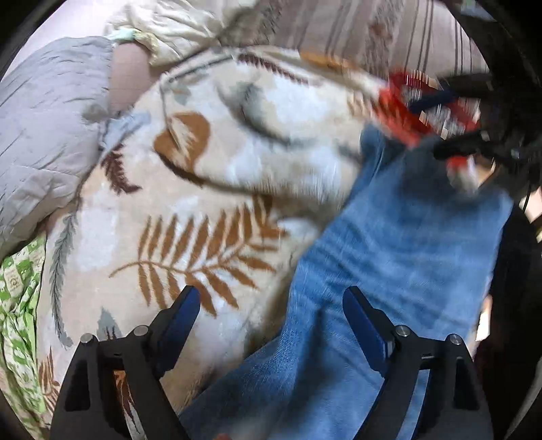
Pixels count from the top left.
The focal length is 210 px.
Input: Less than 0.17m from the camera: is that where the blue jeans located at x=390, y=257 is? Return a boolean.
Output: True
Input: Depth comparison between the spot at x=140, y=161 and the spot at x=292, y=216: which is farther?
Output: The spot at x=140, y=161
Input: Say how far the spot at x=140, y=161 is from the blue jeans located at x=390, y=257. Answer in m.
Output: Around 0.316m
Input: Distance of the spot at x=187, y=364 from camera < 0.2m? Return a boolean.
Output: True
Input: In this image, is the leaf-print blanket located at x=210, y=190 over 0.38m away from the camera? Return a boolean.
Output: False
